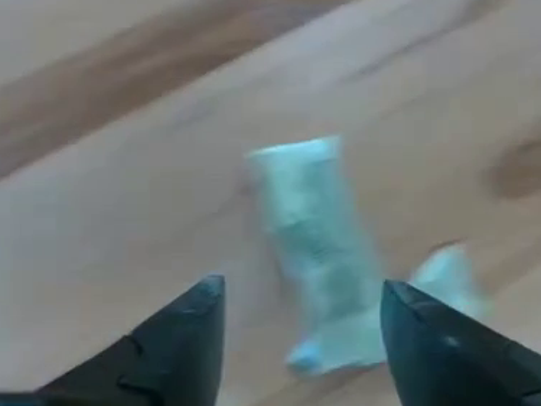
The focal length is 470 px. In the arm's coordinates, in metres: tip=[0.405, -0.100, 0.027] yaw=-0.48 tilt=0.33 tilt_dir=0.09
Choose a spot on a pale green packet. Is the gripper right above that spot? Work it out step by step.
Pale green packet: at (326, 253)
Spot straight below the gripper: (278, 274)
Gap right in the image: about 0.014 m
Gap up in the image: about 0.006 m
Image right, in the arm's axes = (cos(yaw), sin(yaw)) = (cos(-0.48), sin(-0.48)) = (0.887, -0.462)
Image up, in the arm's axes = (-sin(yaw), cos(yaw)) = (0.462, 0.887)
Move = gap right * image right + gap up * image up = 0.014 * (0.887, -0.462) + 0.006 * (0.462, 0.887) = (0.015, -0.001) m
Target = tip + move = (0.405, -0.100) + (0.015, -0.001) = (0.420, -0.101) m
Length of the move = sqrt(0.015^2 + (-0.001)^2) = 0.015 m
Lined up (within 0.02 m)? 0.015 < 0.02, so yes
